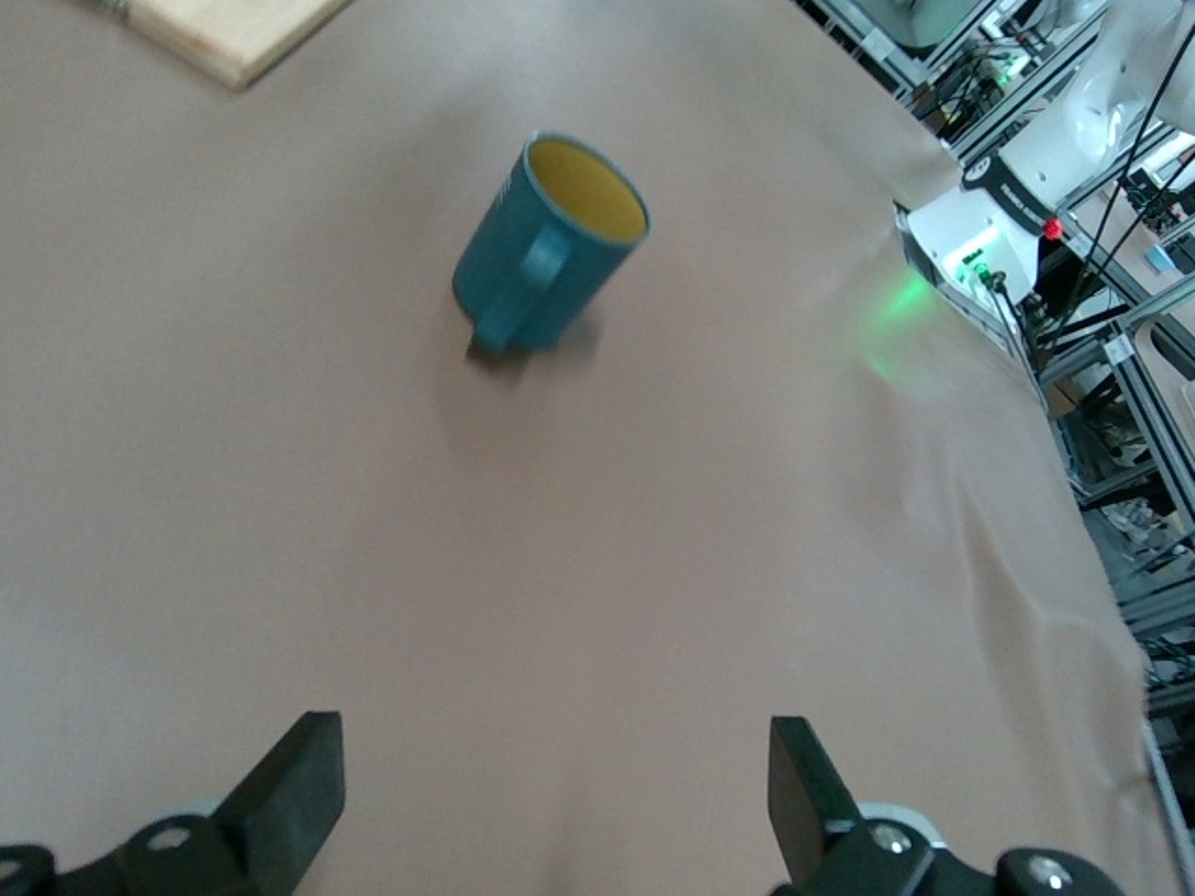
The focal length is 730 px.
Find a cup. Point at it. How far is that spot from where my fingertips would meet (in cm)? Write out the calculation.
Where the fingertips would meet: pixel (557, 729), depth: about 16.4 cm
Cup: pixel (533, 234), depth: about 36.9 cm
Ahead = object depth - fingertip depth = 36.9 - 16.4 = 20.5 cm
Right of the fingertips: about -2.5 cm
Down from the fingertips: about -17.5 cm
Straight-line distance = sqrt(ahead^2 + right^2 + down^2) = sqrt(20.5^2 + (-2.5)^2 + (-17.5)^2) = 27.1 cm
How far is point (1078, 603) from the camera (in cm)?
70.5
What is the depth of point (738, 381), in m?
0.560
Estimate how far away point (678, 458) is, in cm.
46.6
